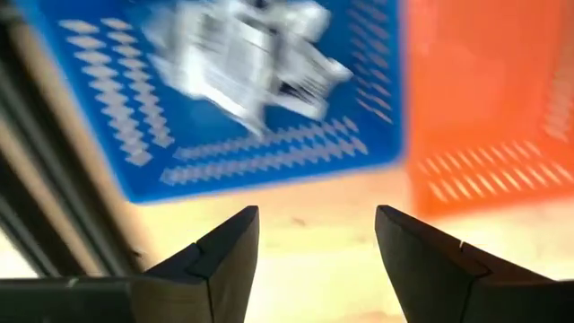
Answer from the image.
Q1. To get the tool pointing straight at the orange bin at (491, 46), which way do I go and by how much (cm)?
A1. I'd say 11 cm right and 6 cm up.

Q2. How far sideways must you move the gripper to be aligned with the blue bin at (182, 152) (cm)?
A2. Just about 8 cm left.

Q3. how far ahead of the gripper tips is the orange bin at (491, 46) along its axis
Give it in cm.
A3. Estimated 8 cm.

Q4. Given the gripper's current pointing direction, how far ahead of the fingertips is the blue bin at (182, 152) (cm)?
A4. 8 cm forward.

